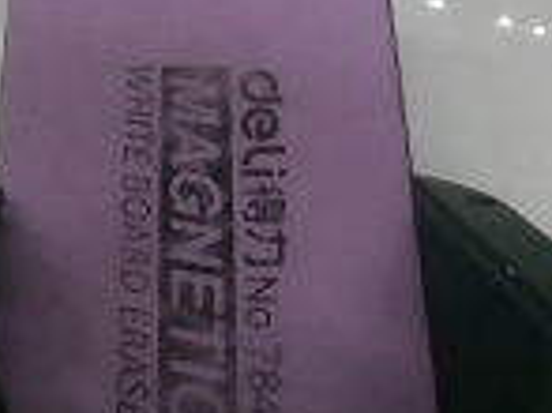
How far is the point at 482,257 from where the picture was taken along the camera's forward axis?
8.0cm

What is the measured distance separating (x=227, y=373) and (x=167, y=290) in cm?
1.0

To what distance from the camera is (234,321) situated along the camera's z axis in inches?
3.21

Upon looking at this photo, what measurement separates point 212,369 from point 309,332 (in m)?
0.01

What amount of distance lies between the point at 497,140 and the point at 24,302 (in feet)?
0.37

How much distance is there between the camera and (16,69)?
0.09 m

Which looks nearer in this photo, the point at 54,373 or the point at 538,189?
the point at 54,373

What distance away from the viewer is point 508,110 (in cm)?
17.2

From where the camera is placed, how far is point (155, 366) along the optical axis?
7.9 centimetres

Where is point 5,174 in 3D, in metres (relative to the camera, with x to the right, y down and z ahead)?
(-0.029, -0.003, 0.084)

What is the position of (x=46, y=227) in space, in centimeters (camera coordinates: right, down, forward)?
(-2.4, 0.2, 8.3)

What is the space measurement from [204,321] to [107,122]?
0.02 meters

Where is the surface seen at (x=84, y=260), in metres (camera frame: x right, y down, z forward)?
(-0.020, 0.006, 0.082)

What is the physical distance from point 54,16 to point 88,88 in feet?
0.03

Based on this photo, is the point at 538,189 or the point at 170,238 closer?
the point at 170,238

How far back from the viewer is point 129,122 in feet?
0.29

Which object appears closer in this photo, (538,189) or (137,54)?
(137,54)

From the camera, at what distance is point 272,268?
0.08m

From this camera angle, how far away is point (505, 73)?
0.18 m

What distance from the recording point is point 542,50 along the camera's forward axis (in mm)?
180
